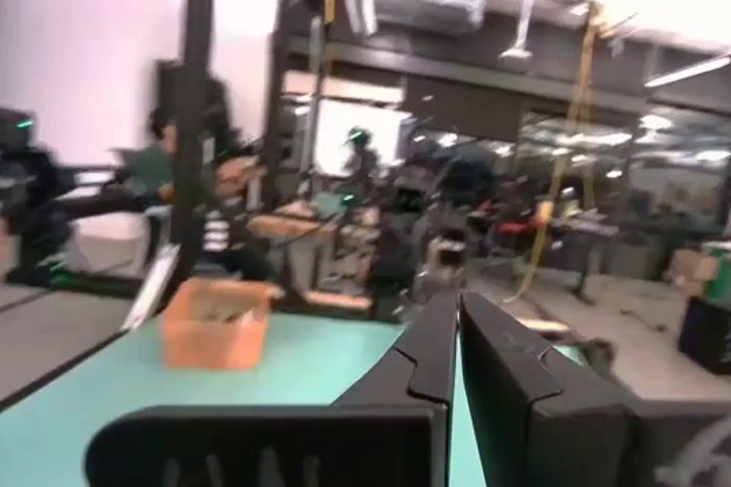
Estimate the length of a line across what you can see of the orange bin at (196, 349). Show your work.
Real size ≈ 12.5 cm
Opposite edges: (163, 322), (267, 326)
Size in the image = √((267 - 163)² + (326 - 322)²) = 104 px
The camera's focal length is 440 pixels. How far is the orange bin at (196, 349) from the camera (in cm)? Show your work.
Distance = focal length × real size / size in the image = 440 × 12.5 / 104 = 52.9 cm
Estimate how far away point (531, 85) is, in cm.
442.8
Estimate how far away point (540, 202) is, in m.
3.963
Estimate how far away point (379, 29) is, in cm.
424.5
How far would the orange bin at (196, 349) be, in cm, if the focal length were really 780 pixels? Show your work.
Distance = focal length × real size / size in the image = 780 × 12.5 / 104 = 93.8 cm
